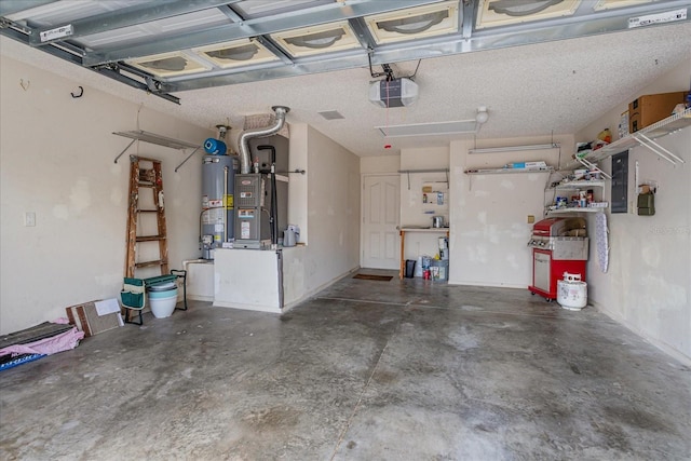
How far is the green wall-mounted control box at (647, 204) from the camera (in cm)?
331.2
